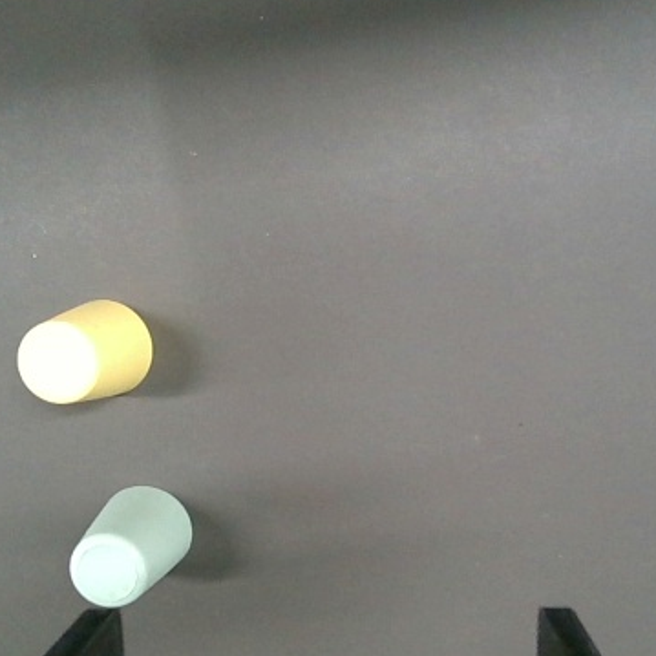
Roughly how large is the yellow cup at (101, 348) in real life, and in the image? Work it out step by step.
Actual size ≈ 10.1 cm
Edge pixels: (19, 365), (150, 339)
Apparent size = √((150 − 19)² + (365 − 339)²) = 134 px
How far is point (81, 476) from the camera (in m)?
0.579
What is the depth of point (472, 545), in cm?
58.3
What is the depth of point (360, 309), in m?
0.550
